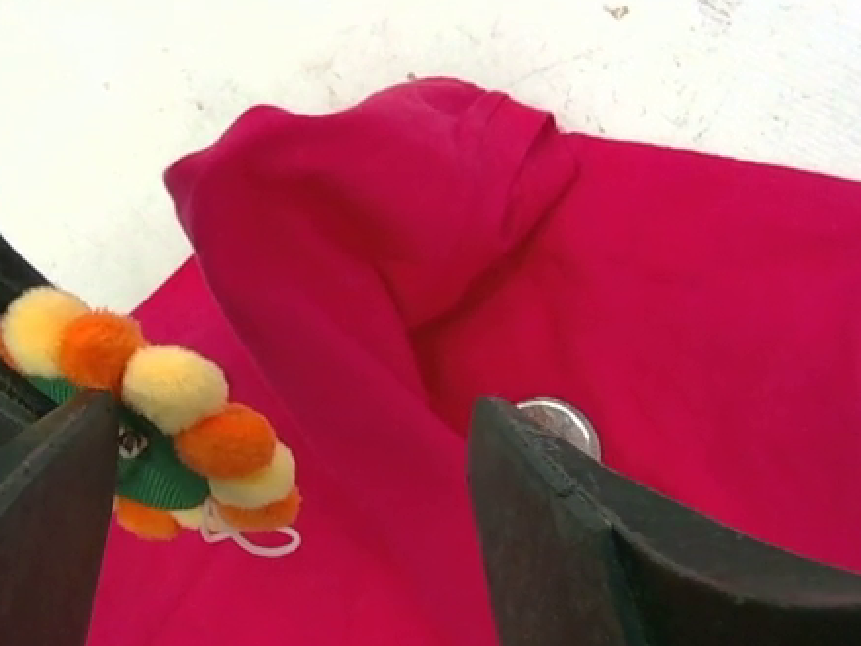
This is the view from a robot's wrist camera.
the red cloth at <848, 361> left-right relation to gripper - right
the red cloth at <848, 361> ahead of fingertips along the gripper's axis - 9.2 cm
